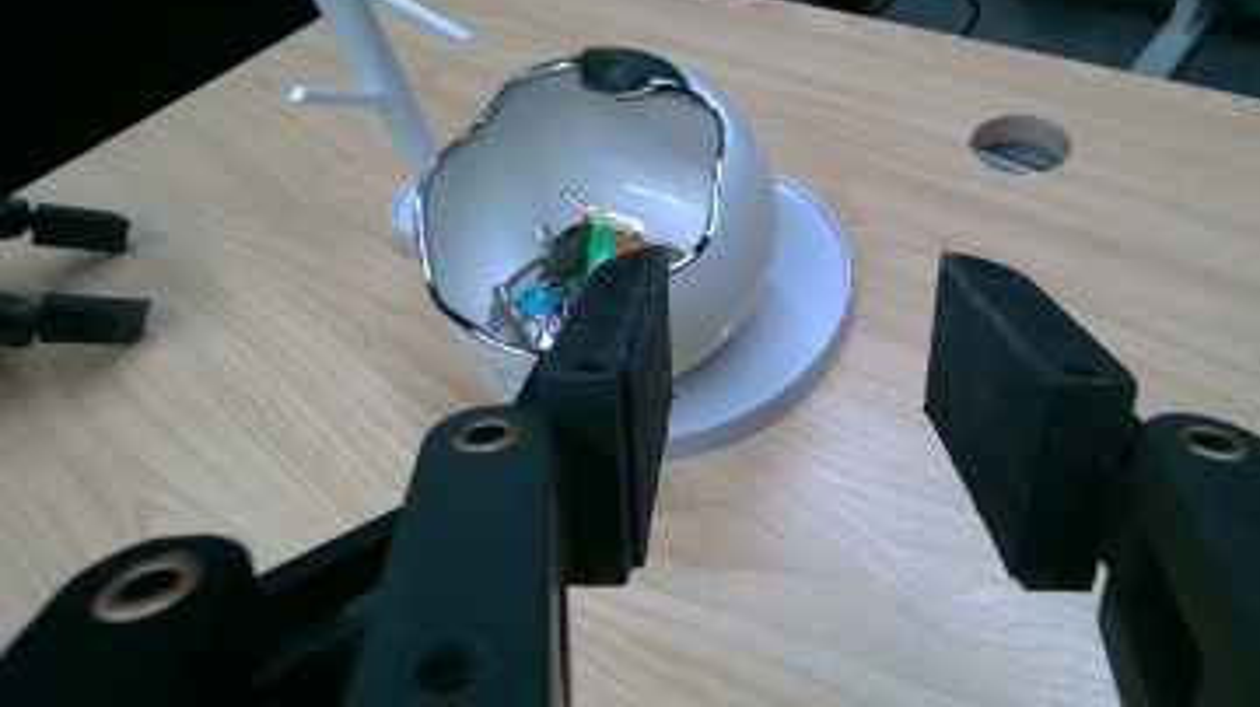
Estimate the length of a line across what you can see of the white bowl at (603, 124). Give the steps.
True size ≈ 13.7 cm
Edges: (418, 221), (775, 205)
Apparent size = sqrt((775 - 418)^2 + (221 - 205)^2) = 357 px
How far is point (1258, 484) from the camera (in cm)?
6.3
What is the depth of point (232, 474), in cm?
31.9
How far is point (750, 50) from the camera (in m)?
0.491
